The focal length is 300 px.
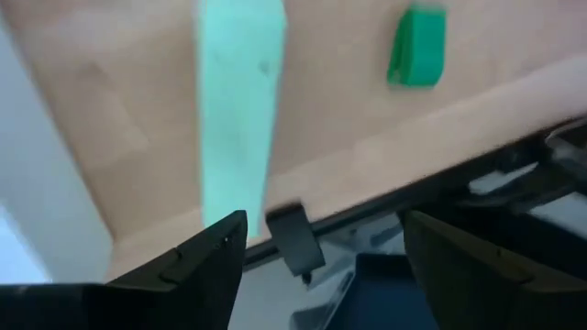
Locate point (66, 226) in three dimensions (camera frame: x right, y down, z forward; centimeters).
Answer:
(-11.3, 2.9, 14.4)

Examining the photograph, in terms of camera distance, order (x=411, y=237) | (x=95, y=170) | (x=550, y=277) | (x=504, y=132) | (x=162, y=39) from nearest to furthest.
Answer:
(x=550, y=277) < (x=411, y=237) < (x=162, y=39) < (x=95, y=170) < (x=504, y=132)

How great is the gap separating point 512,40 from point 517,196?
0.304 ft

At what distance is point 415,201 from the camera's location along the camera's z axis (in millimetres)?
206

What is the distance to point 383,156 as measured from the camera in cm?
18.7

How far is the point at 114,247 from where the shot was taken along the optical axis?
190 millimetres

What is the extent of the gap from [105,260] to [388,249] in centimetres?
19.0

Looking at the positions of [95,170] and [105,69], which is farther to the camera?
[95,170]

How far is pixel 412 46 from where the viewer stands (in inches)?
5.61

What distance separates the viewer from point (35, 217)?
124mm

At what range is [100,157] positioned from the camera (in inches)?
6.41

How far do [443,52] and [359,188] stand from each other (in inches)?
3.64

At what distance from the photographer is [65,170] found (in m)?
0.152

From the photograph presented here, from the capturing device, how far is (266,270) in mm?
217

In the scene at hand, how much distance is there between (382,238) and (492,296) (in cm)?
15.6

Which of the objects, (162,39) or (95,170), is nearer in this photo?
(162,39)

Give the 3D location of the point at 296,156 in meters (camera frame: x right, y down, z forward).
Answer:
(0.000, -0.007, 0.179)
